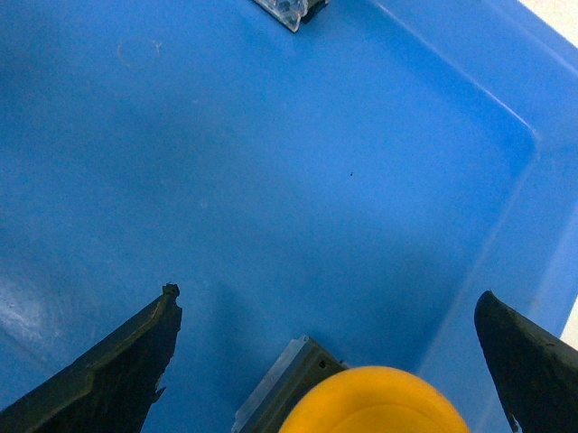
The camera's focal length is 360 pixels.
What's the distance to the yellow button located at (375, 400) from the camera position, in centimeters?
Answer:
6.9 cm
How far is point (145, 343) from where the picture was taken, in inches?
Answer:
3.1 in
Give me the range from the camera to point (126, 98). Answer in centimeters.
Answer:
14.3 cm
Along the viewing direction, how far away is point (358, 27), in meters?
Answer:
0.178 m
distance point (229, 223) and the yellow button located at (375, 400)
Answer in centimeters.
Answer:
8.7 cm
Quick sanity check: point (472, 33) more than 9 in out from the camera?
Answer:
No
